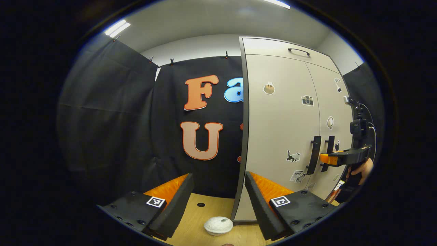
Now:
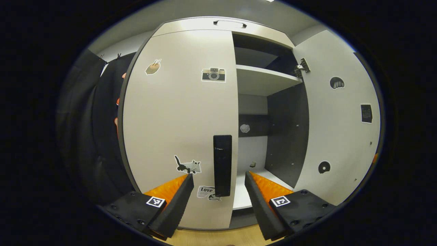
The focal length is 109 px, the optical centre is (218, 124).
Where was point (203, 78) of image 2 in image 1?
[303, 102]
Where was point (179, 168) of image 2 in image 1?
[288, 158]
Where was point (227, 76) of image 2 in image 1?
[313, 102]
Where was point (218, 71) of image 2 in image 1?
[309, 98]
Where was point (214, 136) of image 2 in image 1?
[314, 136]
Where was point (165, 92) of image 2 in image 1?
[284, 109]
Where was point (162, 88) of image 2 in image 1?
[282, 106]
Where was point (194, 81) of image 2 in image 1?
[299, 104]
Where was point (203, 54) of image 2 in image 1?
[299, 84]
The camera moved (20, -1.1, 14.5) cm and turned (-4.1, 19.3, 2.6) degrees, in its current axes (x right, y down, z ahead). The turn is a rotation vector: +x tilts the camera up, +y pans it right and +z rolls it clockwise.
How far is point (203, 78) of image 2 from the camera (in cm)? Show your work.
Match in image 1: (303, 102)
Lens distortion: too large to triangulate
Depth: about 19.6 cm
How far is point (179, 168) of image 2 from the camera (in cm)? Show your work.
Match in image 1: (288, 158)
Lens distortion: too large to triangulate
Depth: about 19.9 cm
